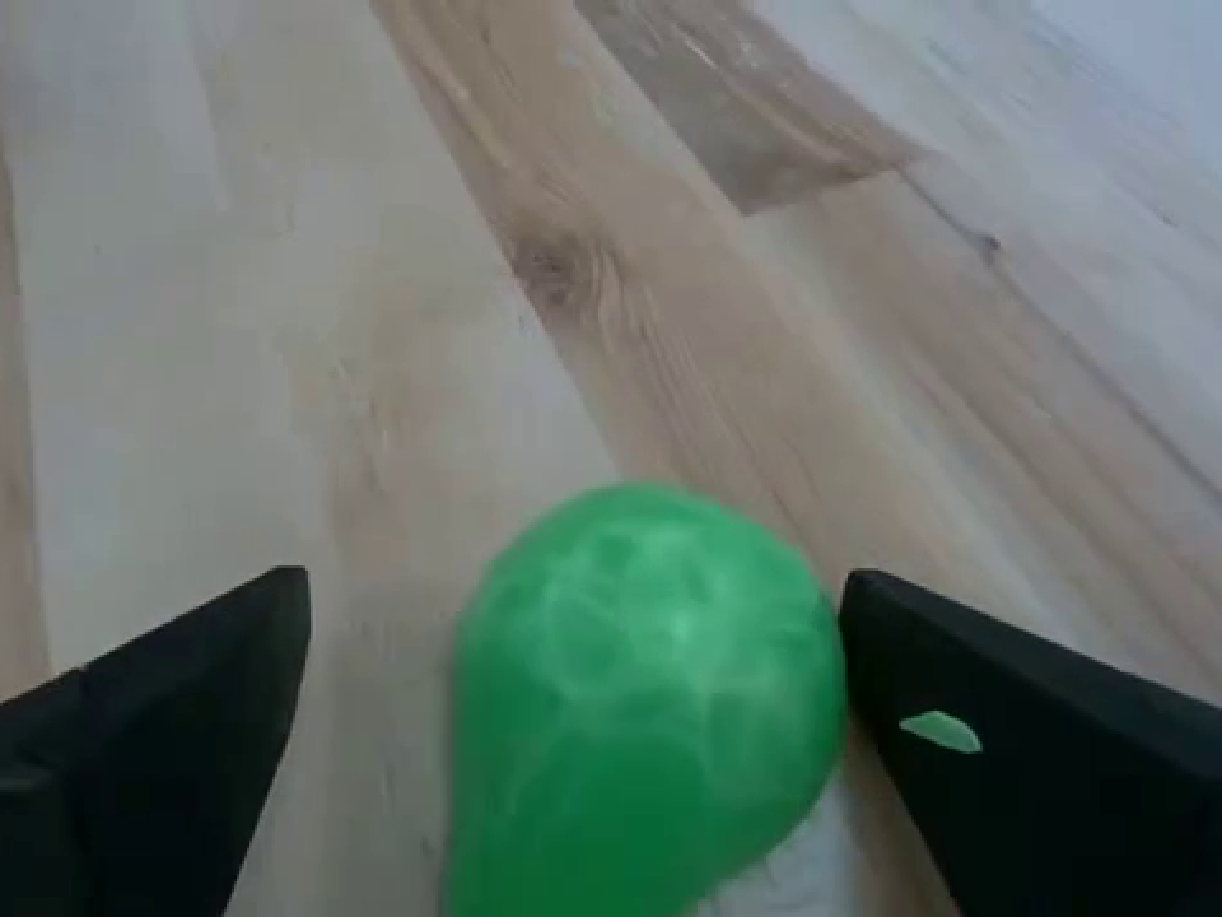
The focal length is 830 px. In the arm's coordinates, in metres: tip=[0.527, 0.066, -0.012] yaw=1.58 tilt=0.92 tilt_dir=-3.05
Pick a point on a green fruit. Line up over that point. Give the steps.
Green fruit: pixel (650, 686)
Going straight down, the gripper lands at: (583, 602)
Error right in the picture ~ 0.007 m
Error up in the picture ~ -0.016 m
Picture right, in the arm's axes = (cos(yaw), sin(yaw)) = (cos(1.58), sin(1.58)) = (-0.009, 1.000)
Picture up, in the arm's axes = (-sin(yaw), cos(yaw)) = (-1.000, -0.009)
Move = error right * picture right + error up * picture up = 0.007 * (-0.009, 1.000) + (-0.016) * (-1.000, -0.009) = (0.016, 0.007) m
Goal = tip + move = (0.527, 0.066) + (0.016, 0.007) = (0.543, 0.073) m
Distance to move = sqrt(0.016**2 + 0.007**2) = 0.017 m
Lined up before the move (within 0.02 m)? 0.017 < 0.02, so yes
